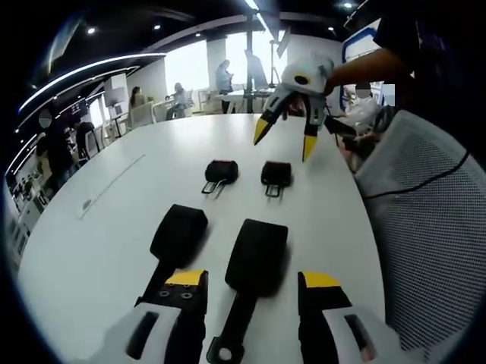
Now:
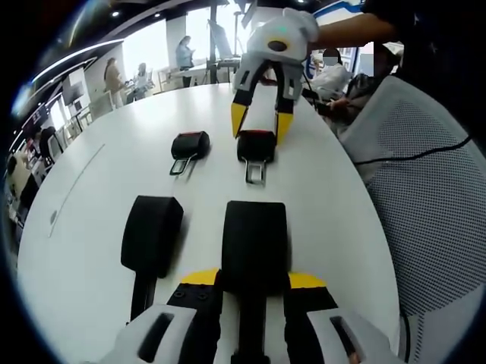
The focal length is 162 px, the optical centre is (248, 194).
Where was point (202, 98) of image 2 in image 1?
[237, 126]
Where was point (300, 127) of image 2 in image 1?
[319, 159]
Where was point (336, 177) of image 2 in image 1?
[344, 208]
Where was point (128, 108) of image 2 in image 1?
[167, 124]
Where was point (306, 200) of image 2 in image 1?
[311, 226]
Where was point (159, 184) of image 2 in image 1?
[191, 198]
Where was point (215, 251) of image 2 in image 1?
[227, 256]
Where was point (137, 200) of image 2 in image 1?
[172, 207]
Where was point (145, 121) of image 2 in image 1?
[183, 141]
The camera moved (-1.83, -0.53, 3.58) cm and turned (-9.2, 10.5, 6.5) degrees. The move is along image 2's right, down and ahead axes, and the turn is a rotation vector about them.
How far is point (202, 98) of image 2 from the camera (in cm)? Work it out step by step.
Match in image 1: (237, 126)
Lens distortion: too large to triangulate
Depth by eye ≈ 39.9 cm
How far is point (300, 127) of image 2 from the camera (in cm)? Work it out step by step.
Match in image 1: (319, 159)
Lens distortion: too large to triangulate
Depth by eye ≈ 28.1 cm
